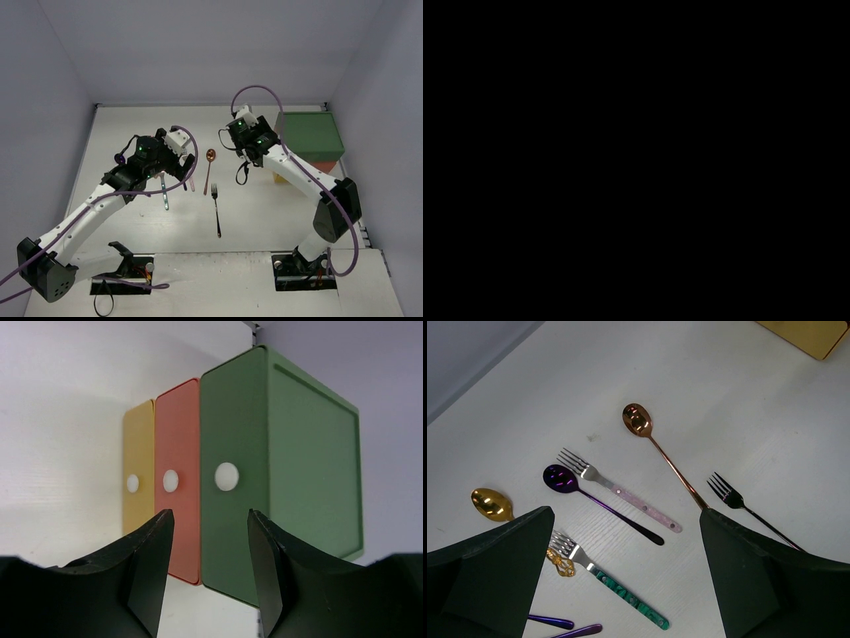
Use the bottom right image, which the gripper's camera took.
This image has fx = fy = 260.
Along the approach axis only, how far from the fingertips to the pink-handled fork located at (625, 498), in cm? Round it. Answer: It's 14 cm.
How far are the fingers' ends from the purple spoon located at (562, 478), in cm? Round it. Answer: Around 26 cm to the purple spoon located at (562, 478).
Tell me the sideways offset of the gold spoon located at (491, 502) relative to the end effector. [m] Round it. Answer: It comes to 0.22 m to the left.
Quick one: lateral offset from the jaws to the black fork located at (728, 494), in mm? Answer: About 133 mm to the right, I think.
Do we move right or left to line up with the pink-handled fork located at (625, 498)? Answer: Hmm, left.
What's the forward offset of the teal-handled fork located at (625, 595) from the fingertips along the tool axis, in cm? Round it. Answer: Estimated 2 cm.
